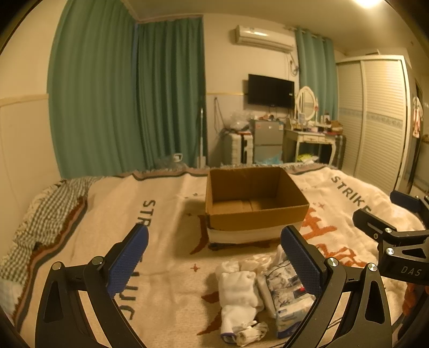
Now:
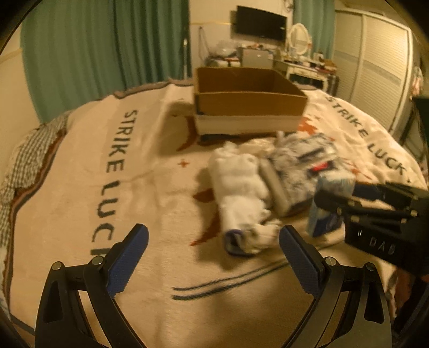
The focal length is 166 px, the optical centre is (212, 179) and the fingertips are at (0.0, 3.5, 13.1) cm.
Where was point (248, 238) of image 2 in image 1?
[238, 338]
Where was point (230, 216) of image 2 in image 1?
[228, 322]
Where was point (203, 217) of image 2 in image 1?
[208, 315]
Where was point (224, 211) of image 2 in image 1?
[223, 317]
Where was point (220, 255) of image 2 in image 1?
[218, 343]
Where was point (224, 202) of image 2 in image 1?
[224, 310]
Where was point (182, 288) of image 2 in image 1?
out of view
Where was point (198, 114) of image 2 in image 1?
[208, 228]
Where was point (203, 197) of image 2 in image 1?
[209, 299]
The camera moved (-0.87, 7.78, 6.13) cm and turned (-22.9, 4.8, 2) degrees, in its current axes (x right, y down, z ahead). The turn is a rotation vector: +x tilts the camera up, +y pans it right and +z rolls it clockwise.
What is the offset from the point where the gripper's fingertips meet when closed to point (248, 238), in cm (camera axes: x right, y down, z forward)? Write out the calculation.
In image 1: (238, 338)
Lens distortion: too large to triangulate
Estimated depth ~ 15.1 cm
Right of the camera ~ 3.4 cm
Down from the camera ~ 5.7 cm
Offset = (right, down, depth) - fingertips = (3.4, 5.7, 15.1) - (0.0, 3.5, 13.1) = (3.4, 2.2, 2.0) cm
Between the fingers? no
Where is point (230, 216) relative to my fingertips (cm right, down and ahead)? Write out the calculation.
In image 1: (228, 322)
Lens distortion: too large to triangulate
Estimated depth ~ 16.5 cm
Right of the camera = (x - centre x) * depth / focal length = (230 - 212) * 16.5 / 166 = 1.8 cm
Down from the camera = (y - centre y) * depth / focal length = (216 - 179) * 16.5 / 166 = 3.7 cm
Offset = (right, down, depth) - fingertips = (1.8, 3.7, 16.5) - (0.0, 3.5, 13.1) = (1.8, 0.2, 3.4) cm
Between the fingers? no
